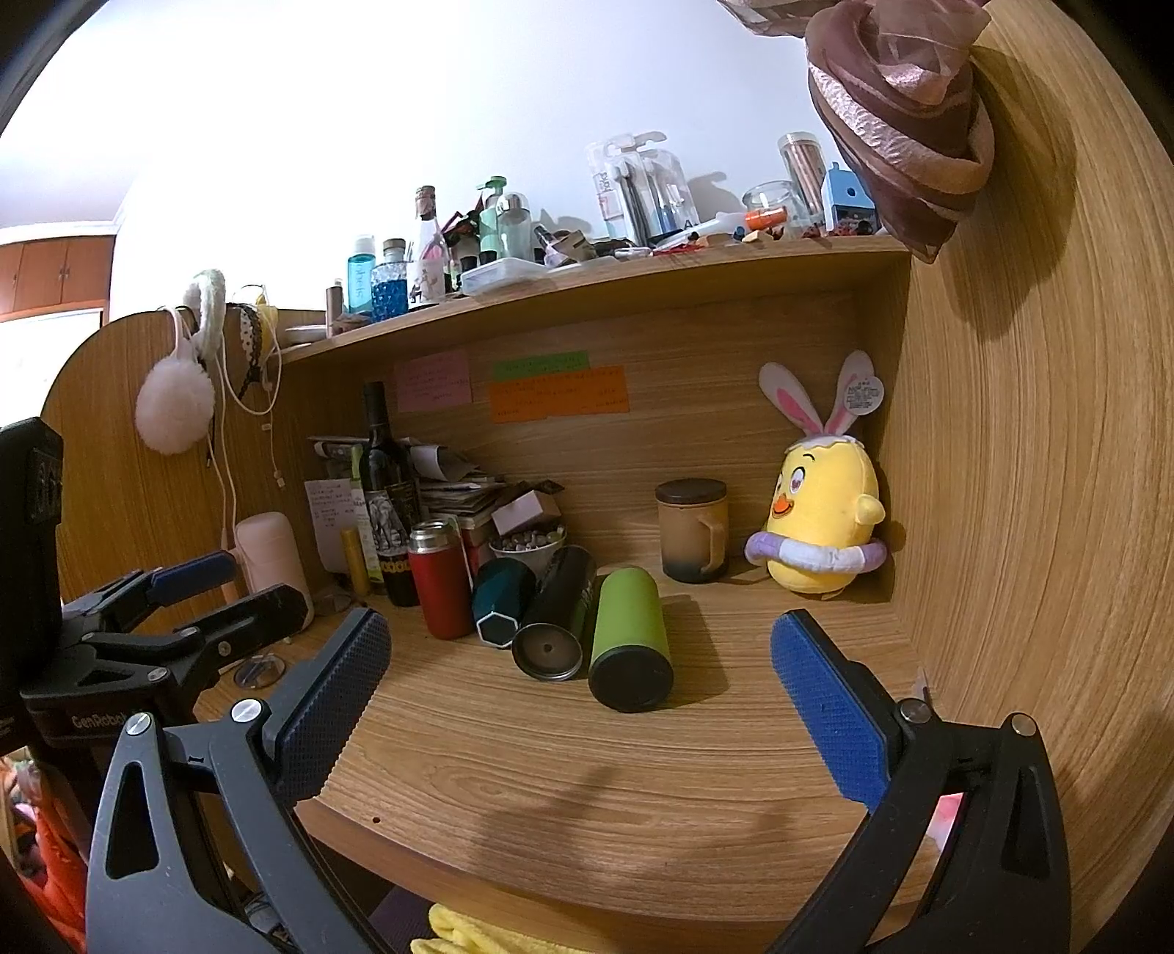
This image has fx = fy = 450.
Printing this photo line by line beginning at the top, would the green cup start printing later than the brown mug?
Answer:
yes
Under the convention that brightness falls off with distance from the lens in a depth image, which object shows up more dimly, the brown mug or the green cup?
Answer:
the brown mug
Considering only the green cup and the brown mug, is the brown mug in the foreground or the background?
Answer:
the background
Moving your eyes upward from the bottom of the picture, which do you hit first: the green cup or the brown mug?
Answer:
the green cup
